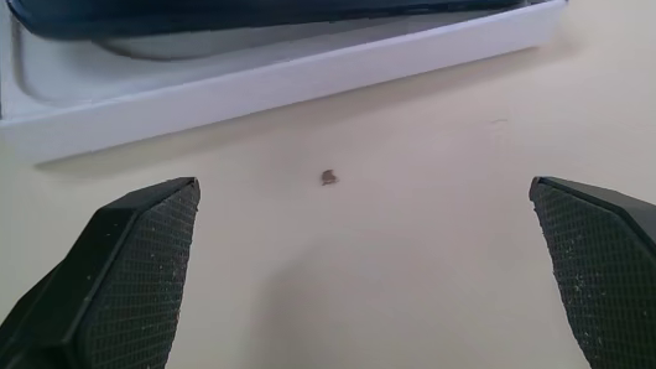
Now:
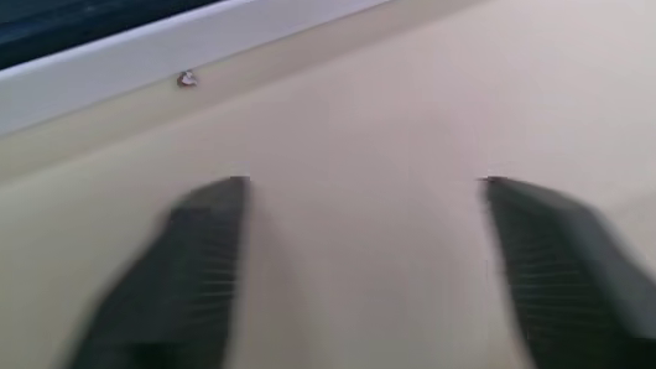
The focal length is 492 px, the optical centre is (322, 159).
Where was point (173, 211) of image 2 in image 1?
on the gripper
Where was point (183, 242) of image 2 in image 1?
on the gripper
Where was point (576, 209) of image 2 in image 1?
on the gripper
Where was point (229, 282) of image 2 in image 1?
on the gripper
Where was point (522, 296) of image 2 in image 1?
on the gripper
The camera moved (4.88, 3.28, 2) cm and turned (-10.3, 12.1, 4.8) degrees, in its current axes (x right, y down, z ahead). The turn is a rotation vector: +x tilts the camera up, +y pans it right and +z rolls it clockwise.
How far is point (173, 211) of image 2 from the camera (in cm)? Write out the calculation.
Match in image 1: it moves with the camera, so can't triangulate
Depth by eye ~ 8.1 cm
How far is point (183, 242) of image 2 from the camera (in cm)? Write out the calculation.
Match in image 1: it moves with the camera, so can't triangulate
Depth by eye ~ 7.3 cm
